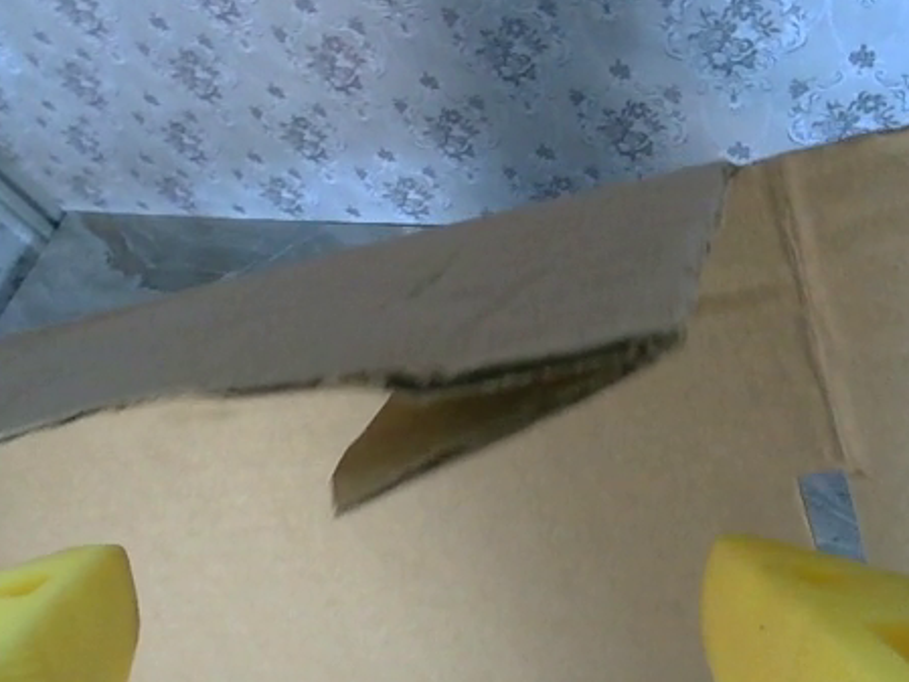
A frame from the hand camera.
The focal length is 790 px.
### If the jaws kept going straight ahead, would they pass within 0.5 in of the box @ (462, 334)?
no

